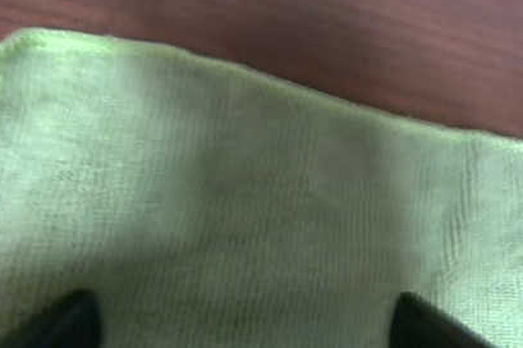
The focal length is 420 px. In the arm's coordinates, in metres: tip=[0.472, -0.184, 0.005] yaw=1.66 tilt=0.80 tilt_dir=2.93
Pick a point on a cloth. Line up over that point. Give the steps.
Cloth: pixel (166, 182)
Spot straight below the gripper: (220, 310)
Gap right in the image ≈ -0.016 m
Gap up in the image ≈ 0.033 m
Image right, in the arm's axes = (cos(yaw), sin(yaw)) = (cos(1.66), sin(1.66)) = (-0.089, 0.996)
Image up, in the arm's axes = (-sin(yaw), cos(yaw)) = (-0.996, -0.089)
Move = gap right × image right + gap up × image up = -0.016 × (-0.089, 0.996) + 0.033 × (-0.996, -0.089) = (-0.031, -0.019) m
New position = tip + move = (0.472, -0.184) + (-0.031, -0.019) = (0.441, -0.203) m
Length of the move = √((-0.031)² + (-0.019)²) = 0.036 m
Lined up to begin with (within 0.02 m)? 0.036 ≥ 0.02, so no
